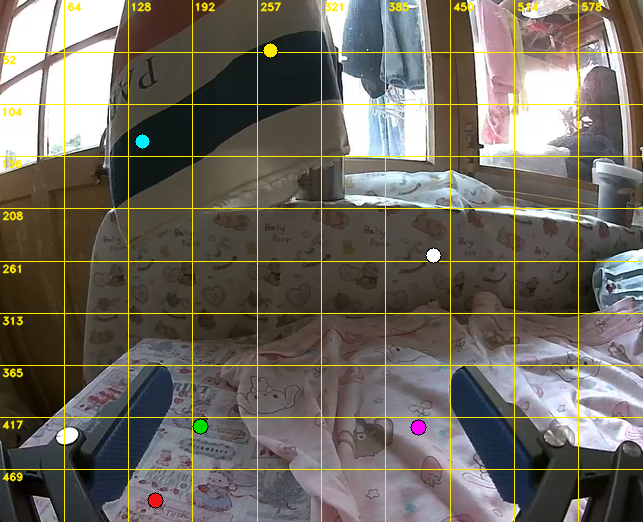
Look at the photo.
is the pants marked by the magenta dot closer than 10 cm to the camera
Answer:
No.
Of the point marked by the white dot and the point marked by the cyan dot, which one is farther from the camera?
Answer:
The point marked by the white dot.
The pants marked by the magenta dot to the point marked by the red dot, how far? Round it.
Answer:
Approximately 19 cm.
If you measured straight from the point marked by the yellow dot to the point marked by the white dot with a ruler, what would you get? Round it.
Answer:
Approximately 31 cm.
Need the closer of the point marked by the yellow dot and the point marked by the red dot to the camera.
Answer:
The point marked by the red dot.
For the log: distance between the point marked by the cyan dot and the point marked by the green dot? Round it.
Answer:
Approximately 25 cm.
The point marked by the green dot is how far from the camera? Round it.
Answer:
Approximately 22 cm.
